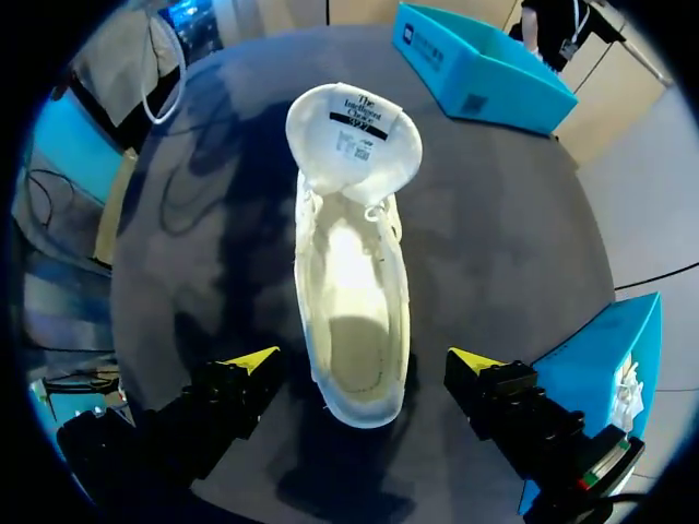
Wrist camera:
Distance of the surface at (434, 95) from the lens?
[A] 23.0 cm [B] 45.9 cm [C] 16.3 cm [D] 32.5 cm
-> [D]
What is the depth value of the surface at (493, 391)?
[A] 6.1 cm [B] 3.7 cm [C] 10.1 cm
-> [A]
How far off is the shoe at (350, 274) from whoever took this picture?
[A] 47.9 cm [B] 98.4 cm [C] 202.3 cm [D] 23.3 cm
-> [D]
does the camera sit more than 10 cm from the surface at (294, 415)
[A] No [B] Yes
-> [B]
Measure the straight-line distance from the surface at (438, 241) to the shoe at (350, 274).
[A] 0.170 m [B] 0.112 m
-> [B]
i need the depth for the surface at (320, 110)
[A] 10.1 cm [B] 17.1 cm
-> [A]
